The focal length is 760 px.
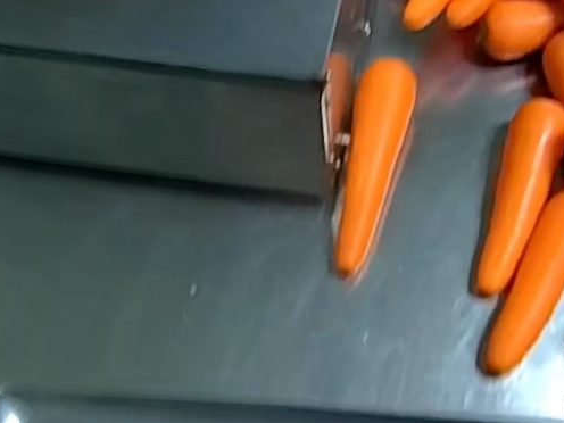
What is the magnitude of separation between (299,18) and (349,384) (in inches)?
9.85

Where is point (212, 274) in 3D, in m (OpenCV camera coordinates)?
(-0.051, 0.047, 0.584)

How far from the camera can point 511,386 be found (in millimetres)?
518

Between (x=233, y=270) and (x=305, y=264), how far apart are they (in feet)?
0.179

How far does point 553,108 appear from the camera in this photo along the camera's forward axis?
22.15 inches

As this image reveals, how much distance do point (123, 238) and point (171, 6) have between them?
0.207 meters

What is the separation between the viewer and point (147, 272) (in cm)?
59.7

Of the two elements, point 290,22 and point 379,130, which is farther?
point 379,130

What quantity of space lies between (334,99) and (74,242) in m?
0.235

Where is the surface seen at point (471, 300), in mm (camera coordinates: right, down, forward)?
(138, 65, 544)

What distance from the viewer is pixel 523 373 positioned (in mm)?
522

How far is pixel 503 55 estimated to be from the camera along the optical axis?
624 millimetres

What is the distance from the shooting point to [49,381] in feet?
1.824

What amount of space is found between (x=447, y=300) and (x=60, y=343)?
0.281 metres

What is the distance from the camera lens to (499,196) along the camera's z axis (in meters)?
0.558

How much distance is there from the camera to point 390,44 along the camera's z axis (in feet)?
2.237

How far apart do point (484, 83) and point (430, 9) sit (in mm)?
103

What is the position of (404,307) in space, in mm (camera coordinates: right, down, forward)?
(90, 70, 551)

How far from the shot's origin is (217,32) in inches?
18.82
